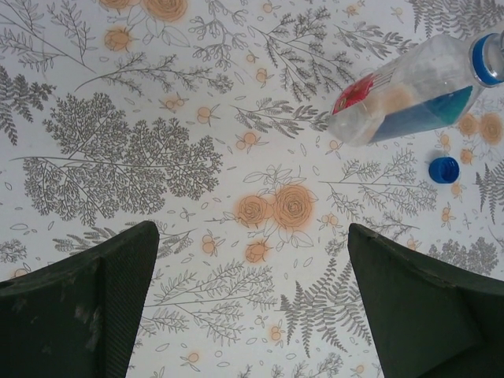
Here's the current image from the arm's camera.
Q1. Look at the bottle. Is the blue cap at column 443, row 169 closer to the camera than that, or farther?
a. farther
b. closer
A1. a. farther

Q2. Which side should the bottle be moved toward, right or left in this photo, to come in line with the gripper?
a. right
b. left
A2. b. left

Q3. Hey, can you tell whether the blue cap at column 443, row 169 is left or right of the gripper in this picture?
a. right
b. left
A3. a. right

Q4. quick one: in the image, would the bottle go down or up to get to the blue cap at column 443, row 169?
a. up
b. down
A4. b. down

